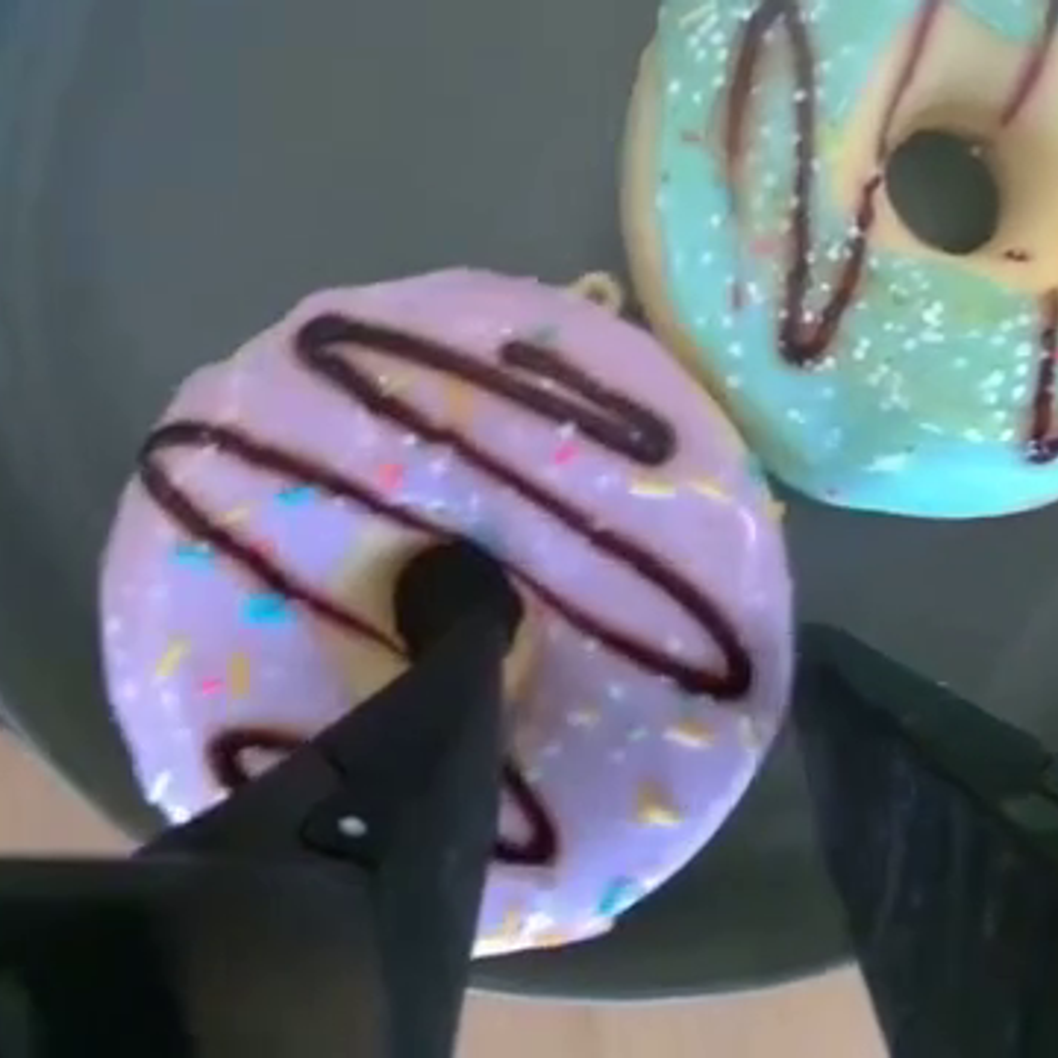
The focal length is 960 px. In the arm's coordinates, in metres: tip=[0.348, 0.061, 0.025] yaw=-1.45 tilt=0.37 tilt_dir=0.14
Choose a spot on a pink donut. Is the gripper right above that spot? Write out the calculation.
Pink donut: pixel (451, 589)
Going straight down, the gripper lands at: (662, 693)
Gap right in the image ≈ -0.023 m
Gap up in the image ≈ 0.013 m
Image right, in the arm's axes = (cos(yaw), sin(yaw)) = (cos(-1.45), sin(-1.45)) = (0.121, -0.993)
Image up, in the arm's axes = (-sin(yaw), cos(yaw)) = (0.993, 0.121)
Move = gap right · image right + gap up · image up = -0.023 · (0.121, -0.993) + 0.013 · (0.993, 0.121) = (0.010, 0.024) m
Target = tip + move = (0.348, 0.061) + (0.010, 0.024) = (0.358, 0.085) m
Length of the move = √(0.010² + 0.024²) = 0.026 m
Lined up (within 0.02 m)? 0.026 ≥ 0.02, so no
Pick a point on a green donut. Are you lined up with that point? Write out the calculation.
Green donut: pixel (965, 218)
Going straight down, the gripper lands at: (662, 693)
Gap right in the image ≈ 0.043 m
Gap up in the image ≈ 0.060 m
Image right, in the arm's axes = (cos(yaw), sin(yaw)) = (cos(-1.45), sin(-1.45)) = (0.121, -0.993)
Image up, in the arm's axes = (-sin(yaw), cos(yaw)) = (0.993, 0.121)
Move = gap right · image right + gap up · image up = 0.043 · (0.121, -0.993) + 0.060 · (0.993, 0.121) = (0.065, -0.035) m
Target = tip + move = (0.348, 0.061) + (0.065, -0.035) = (0.413, 0.026) m
Length of the move = √(0.065² + (-0.035)²) = 0.074 m
Lined up (within 0.02 m)? 0.074 ≥ 0.02, so no
